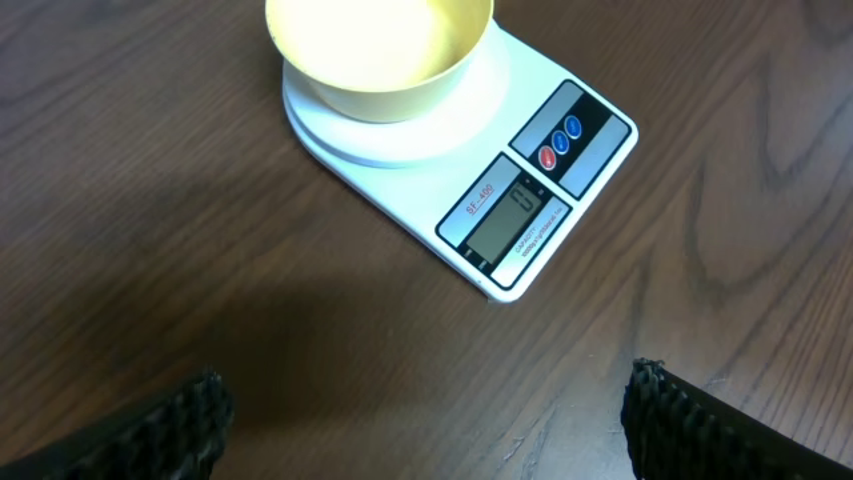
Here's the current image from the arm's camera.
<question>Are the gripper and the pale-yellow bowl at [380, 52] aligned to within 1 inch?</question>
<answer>No.</answer>
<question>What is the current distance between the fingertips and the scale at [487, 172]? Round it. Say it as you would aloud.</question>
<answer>Seven inches.</answer>
